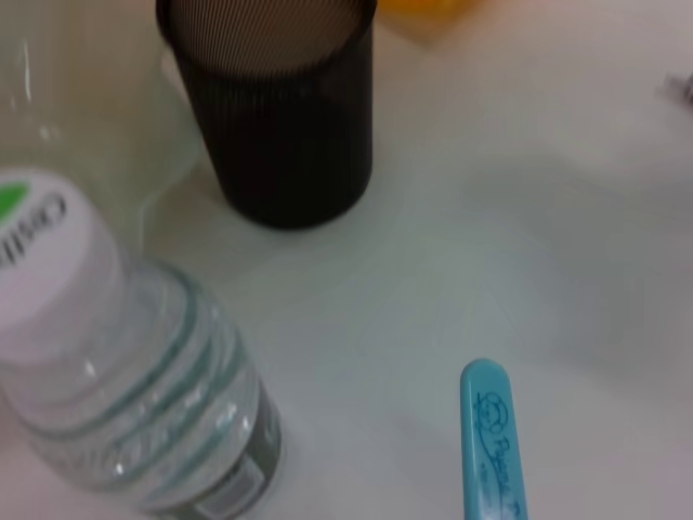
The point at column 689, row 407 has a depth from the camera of 27.3 cm.
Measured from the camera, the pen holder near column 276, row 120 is 25.3 cm away.
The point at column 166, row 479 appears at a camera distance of 17.3 cm.
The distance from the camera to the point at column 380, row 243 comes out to 31.7 cm.
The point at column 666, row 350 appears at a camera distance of 28.5 cm.
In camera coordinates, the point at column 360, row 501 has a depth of 26.2 cm.
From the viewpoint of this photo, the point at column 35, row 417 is 14.5 cm away.
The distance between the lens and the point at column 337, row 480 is 26.6 cm.
